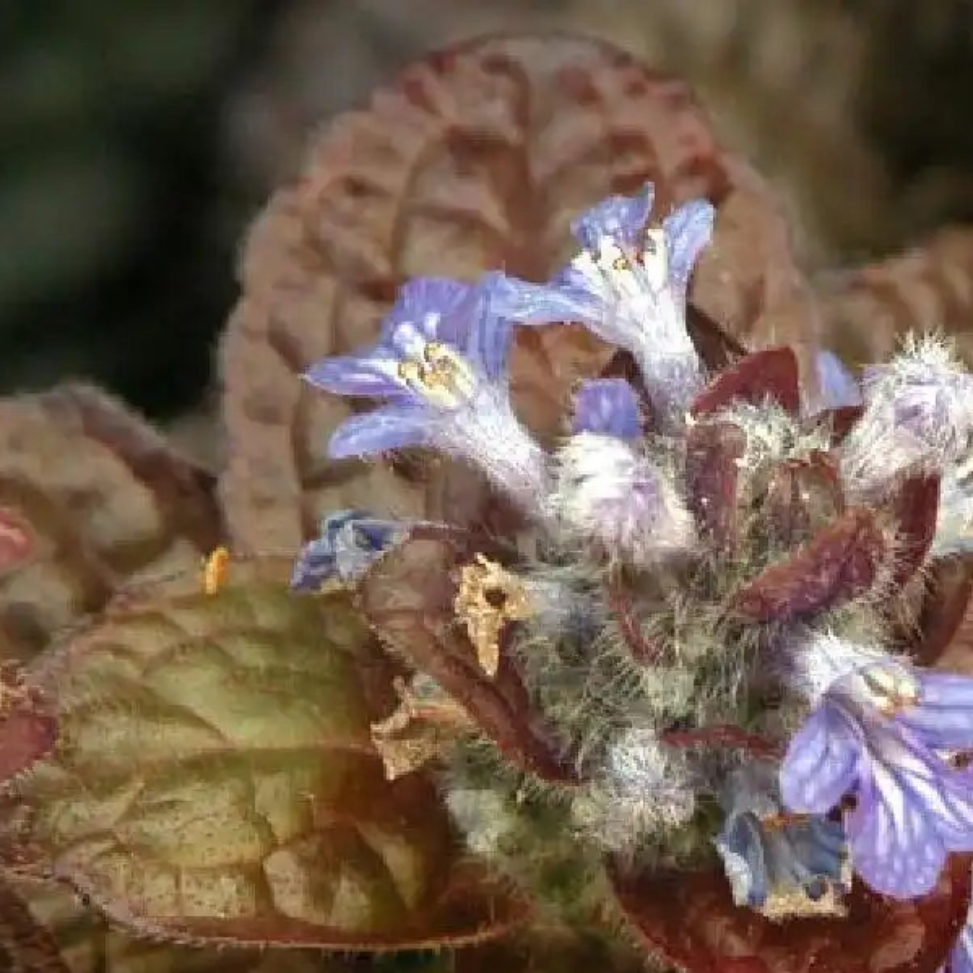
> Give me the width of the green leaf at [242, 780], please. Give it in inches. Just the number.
0.7
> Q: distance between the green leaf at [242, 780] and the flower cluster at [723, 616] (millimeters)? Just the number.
24
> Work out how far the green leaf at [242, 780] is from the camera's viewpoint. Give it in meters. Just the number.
0.147
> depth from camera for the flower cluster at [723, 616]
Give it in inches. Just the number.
5.6
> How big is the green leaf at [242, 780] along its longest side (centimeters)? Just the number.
2.5
